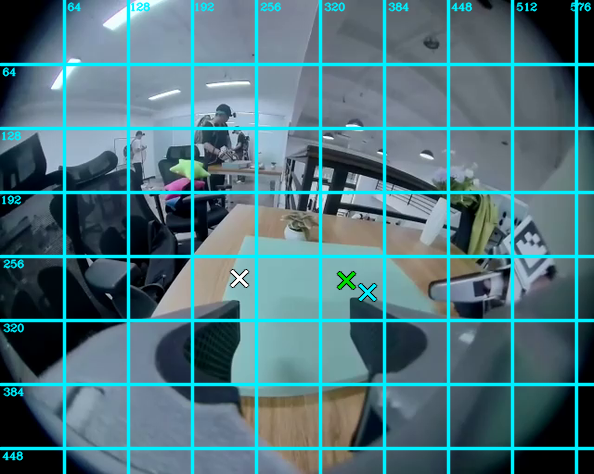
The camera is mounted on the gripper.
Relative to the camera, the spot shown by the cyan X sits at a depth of 7.5 in.
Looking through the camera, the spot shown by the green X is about 8.2 in away.
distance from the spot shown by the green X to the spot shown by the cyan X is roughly 1.4 in
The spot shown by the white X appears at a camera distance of 7.2 in.
